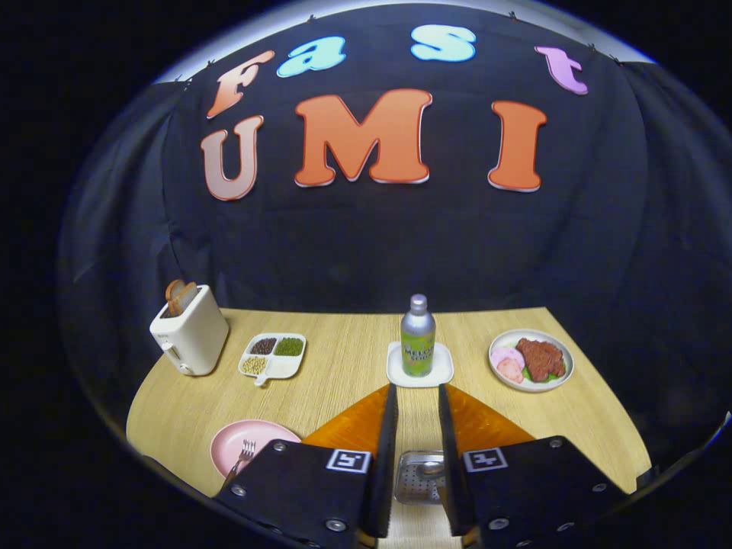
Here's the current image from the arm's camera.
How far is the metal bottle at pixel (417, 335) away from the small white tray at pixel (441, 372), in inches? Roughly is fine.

It's about 5 inches.

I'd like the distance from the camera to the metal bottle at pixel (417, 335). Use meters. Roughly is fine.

0.38 meters.

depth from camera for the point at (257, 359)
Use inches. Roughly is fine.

It's roughly 20 inches from the lens.

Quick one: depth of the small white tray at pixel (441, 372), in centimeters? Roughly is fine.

Somewhere near 44 centimeters.

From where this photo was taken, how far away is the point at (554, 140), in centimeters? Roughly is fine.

Its depth is about 42 centimeters.

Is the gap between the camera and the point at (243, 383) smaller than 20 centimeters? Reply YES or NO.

NO.

